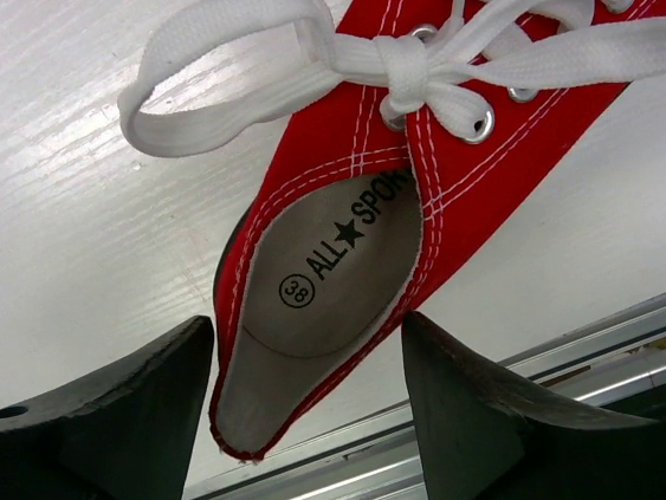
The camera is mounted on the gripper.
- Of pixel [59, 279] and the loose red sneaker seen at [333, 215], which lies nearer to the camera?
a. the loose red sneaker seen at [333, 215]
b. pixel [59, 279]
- a
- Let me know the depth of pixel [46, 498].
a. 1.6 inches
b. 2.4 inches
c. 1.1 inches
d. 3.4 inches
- b
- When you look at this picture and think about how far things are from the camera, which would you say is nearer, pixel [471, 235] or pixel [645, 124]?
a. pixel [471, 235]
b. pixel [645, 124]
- a
